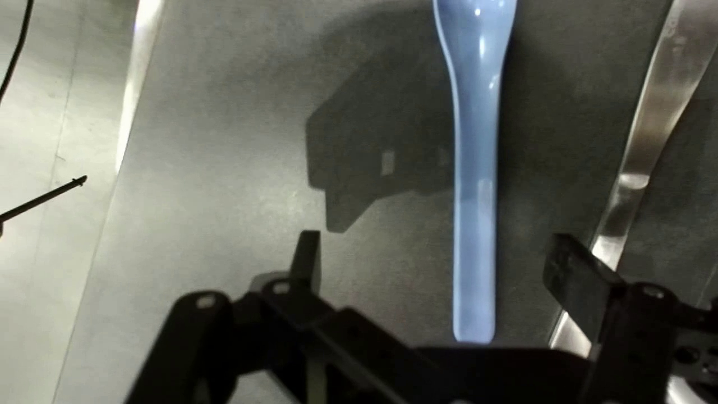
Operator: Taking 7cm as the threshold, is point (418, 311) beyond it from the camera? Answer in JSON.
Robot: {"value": true}
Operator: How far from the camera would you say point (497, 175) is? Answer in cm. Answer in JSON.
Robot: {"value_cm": 15.9}
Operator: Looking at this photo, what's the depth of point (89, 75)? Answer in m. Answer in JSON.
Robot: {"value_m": 1.064}
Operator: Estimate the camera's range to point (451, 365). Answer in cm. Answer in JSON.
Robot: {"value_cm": 8.7}
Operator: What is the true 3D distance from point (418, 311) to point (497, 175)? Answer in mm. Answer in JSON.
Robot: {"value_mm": 71}
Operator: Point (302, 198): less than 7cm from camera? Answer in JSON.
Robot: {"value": false}
